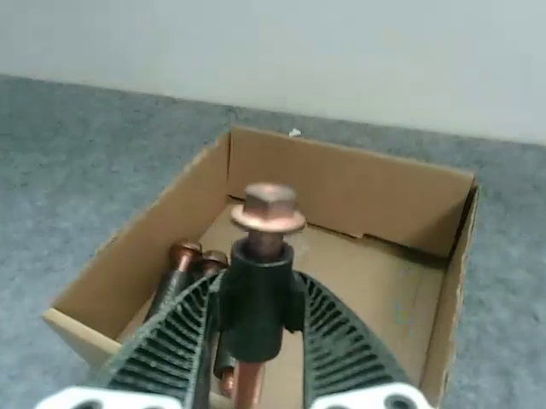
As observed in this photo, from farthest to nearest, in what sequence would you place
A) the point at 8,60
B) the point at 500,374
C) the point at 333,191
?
the point at 8,60 → the point at 333,191 → the point at 500,374

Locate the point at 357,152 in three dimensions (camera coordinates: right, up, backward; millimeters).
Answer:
(42, 30, -219)

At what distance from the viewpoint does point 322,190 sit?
236 millimetres

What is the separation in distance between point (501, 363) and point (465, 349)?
1.6 centimetres

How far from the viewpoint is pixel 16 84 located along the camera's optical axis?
0.444 metres

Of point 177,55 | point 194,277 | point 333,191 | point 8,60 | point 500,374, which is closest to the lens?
point 500,374

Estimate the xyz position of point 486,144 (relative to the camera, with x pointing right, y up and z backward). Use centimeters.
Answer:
(16.4, 4.9, -31.0)

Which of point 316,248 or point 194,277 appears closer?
point 194,277

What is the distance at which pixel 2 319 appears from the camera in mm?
216

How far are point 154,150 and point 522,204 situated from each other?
0.284 meters

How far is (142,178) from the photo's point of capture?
30.3 centimetres

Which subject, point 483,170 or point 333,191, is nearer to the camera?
point 333,191

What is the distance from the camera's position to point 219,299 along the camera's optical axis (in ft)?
0.358

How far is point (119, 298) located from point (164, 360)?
133 millimetres

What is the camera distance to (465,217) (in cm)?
20.6

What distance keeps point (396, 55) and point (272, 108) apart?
123mm

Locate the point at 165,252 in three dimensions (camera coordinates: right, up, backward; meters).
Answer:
(-0.068, -0.028, -0.223)

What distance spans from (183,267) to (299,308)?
0.395 feet

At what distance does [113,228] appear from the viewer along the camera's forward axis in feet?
0.865

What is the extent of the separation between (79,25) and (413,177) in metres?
0.364

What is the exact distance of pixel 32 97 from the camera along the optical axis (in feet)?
1.369

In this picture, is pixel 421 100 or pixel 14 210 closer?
pixel 14 210

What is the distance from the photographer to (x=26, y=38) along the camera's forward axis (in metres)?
0.419
